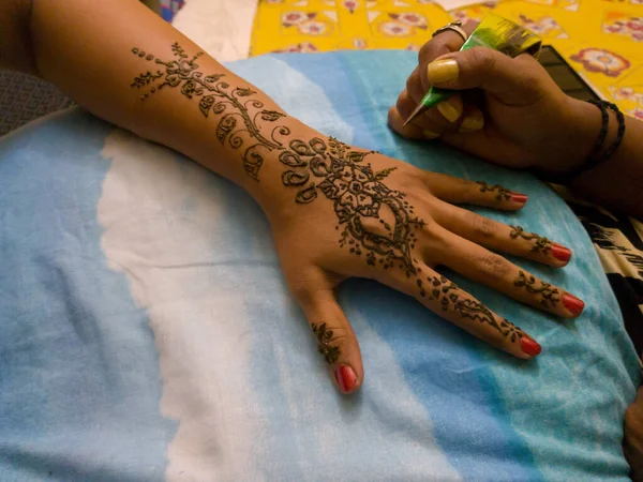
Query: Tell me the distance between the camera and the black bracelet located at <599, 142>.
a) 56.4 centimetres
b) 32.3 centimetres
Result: b)
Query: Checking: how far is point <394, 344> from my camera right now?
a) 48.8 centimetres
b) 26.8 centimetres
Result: b)
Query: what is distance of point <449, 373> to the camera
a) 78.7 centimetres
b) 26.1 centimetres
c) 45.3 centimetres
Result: b)
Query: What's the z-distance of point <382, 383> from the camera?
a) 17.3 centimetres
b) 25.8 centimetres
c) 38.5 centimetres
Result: b)
